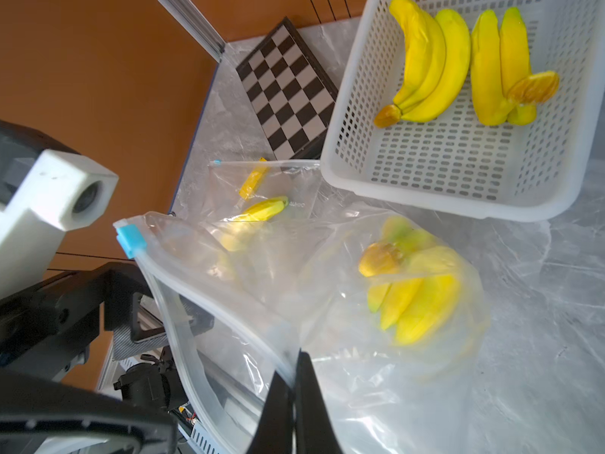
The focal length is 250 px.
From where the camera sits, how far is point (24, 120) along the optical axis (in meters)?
0.455

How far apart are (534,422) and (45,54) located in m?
0.919

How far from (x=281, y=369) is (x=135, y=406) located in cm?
7.0

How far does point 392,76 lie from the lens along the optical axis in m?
0.444

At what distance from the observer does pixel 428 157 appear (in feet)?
1.302

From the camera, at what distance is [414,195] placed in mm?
299

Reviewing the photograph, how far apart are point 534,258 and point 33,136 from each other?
47.0 centimetres

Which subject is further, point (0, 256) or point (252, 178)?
point (252, 178)

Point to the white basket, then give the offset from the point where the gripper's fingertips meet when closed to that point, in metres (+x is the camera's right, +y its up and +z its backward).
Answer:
(430, 197), offset (0.146, 0.080, -0.194)

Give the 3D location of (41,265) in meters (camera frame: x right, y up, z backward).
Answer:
(-0.148, -0.020, -0.140)

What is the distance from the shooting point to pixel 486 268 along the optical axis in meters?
0.343

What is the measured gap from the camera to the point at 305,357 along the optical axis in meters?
0.090

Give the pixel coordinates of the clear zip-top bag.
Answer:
(294, 275)

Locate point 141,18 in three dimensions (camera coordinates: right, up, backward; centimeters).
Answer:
(-37.9, 45.9, -57.8)

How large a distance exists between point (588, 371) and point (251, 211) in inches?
18.94

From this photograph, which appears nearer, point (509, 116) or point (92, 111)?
point (509, 116)

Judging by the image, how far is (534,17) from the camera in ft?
1.210

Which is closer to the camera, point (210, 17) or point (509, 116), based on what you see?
point (509, 116)

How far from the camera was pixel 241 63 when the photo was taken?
60.3 cm
